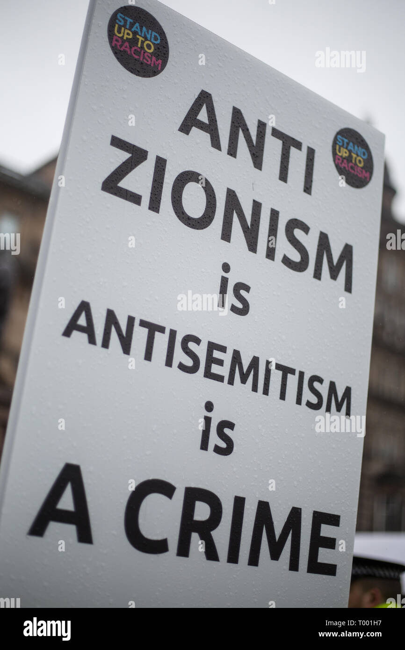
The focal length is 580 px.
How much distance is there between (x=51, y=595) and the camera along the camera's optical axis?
97 centimetres

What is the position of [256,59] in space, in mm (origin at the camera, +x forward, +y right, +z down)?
(1422, 130, -646)

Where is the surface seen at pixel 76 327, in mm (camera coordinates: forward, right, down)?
(1062, -229, 4)

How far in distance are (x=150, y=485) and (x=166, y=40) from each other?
94 centimetres

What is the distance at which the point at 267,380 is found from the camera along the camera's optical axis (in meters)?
1.27

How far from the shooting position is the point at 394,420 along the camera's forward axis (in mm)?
24344

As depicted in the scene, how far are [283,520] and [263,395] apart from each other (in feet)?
0.87

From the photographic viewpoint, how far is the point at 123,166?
1174 millimetres

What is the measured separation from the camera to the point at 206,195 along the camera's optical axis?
4.15ft

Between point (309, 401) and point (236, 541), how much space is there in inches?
13.7

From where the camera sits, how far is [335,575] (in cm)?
129

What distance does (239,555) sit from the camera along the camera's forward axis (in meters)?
1.17

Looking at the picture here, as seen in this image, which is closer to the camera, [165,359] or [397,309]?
[165,359]

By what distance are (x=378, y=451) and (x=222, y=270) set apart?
23.5 meters

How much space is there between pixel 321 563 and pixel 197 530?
0.32m

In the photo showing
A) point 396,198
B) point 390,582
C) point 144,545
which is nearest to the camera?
point 144,545

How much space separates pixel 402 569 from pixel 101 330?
1.85 metres

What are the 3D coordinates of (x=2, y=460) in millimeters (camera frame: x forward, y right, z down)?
(971, -332, 225)

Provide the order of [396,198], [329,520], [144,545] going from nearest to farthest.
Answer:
[144,545] < [329,520] < [396,198]

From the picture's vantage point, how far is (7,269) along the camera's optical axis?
8.41 feet

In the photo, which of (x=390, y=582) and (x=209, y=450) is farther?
(x=390, y=582)

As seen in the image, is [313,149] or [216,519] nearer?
[216,519]

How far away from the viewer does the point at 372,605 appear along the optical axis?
2.42m
